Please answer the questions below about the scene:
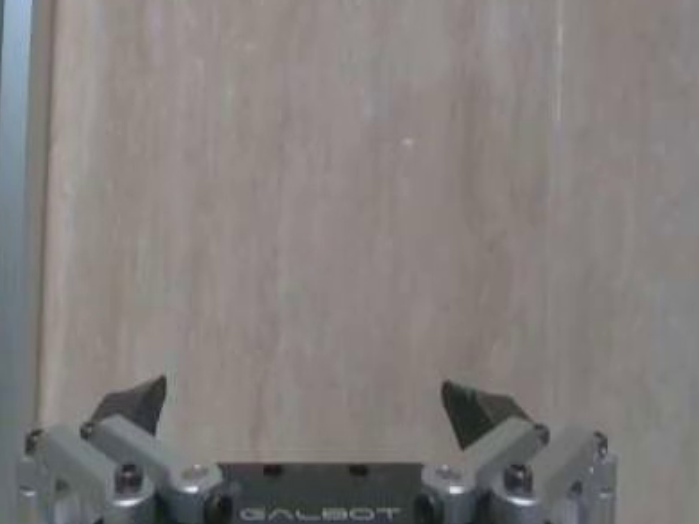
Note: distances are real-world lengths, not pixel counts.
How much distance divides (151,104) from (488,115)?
299 millimetres

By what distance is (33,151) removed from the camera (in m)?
0.44

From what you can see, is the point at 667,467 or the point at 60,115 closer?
the point at 60,115

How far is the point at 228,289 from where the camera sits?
0.49m

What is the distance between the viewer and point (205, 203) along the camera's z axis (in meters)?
0.49

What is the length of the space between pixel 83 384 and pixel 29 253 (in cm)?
9.4

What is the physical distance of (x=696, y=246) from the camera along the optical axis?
555 millimetres

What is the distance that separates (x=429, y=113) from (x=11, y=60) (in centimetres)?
34.3

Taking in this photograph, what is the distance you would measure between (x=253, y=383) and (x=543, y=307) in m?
0.26

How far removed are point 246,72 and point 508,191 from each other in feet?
0.80

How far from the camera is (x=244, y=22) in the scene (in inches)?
19.62

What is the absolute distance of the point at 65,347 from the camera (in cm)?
46.6

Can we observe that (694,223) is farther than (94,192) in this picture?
Yes

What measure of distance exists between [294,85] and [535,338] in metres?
0.27

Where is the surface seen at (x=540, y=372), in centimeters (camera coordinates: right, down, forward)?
(16.5, 7.2, 53.0)

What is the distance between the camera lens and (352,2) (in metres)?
0.51

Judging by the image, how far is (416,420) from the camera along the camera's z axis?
20.12 inches

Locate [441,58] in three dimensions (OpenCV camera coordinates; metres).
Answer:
(0.082, -0.137, 0.522)

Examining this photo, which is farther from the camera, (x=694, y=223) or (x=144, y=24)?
(x=694, y=223)

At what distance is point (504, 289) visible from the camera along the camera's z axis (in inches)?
20.69

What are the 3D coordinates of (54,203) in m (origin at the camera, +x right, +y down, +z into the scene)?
(-0.253, -0.037, 0.469)
